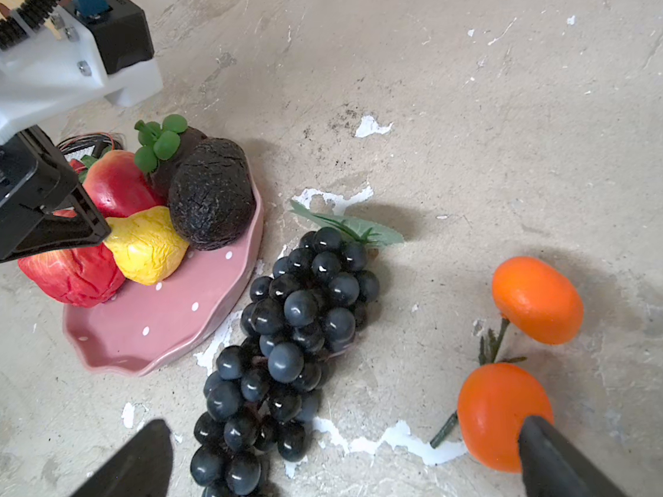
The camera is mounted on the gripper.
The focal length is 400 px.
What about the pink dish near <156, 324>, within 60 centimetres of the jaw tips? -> Yes
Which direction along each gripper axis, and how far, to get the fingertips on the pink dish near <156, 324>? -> 14.4 centimetres to the left / 11.9 centimetres down / 17.7 centimetres forward
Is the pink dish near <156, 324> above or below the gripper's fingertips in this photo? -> Above
